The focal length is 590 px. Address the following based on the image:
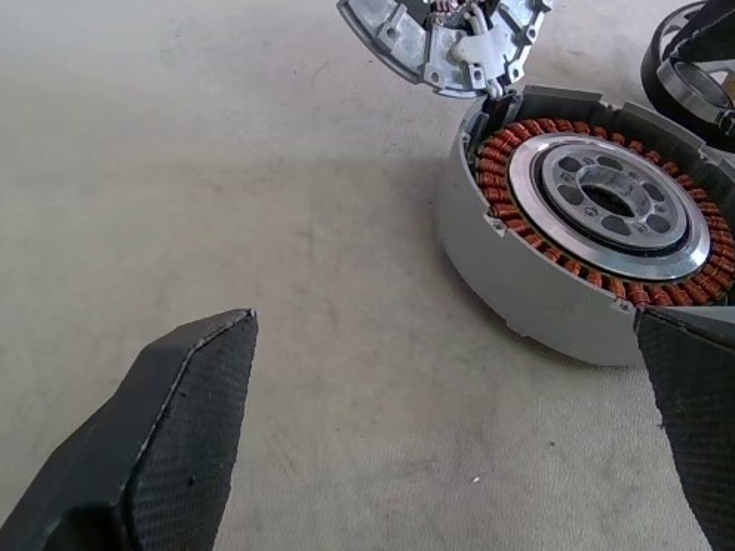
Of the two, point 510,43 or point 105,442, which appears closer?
point 105,442

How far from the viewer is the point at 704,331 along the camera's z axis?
7.7cm

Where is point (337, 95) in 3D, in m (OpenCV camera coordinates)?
(-0.009, -0.054, 0.176)

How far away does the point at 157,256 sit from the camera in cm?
12.7

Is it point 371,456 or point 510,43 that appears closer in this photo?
point 371,456

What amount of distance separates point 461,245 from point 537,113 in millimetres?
52

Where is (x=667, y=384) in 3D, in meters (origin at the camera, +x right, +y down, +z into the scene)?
(0.045, 0.016, 0.086)

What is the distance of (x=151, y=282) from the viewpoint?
122 mm

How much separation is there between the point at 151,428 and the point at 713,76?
0.593 feet

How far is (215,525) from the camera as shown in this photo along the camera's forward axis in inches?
3.46

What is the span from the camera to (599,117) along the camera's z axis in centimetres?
16.0

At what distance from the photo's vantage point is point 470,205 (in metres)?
0.127

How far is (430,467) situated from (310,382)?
28 millimetres

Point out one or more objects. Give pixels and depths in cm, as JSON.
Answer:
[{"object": "silver spoked rotor", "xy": [617, 199], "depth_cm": 14.7}]

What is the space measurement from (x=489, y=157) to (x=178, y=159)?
3.04 inches

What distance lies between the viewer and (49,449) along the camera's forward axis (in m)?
0.089

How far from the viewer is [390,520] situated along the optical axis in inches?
3.88

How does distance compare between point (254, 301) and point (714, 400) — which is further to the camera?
point (254, 301)
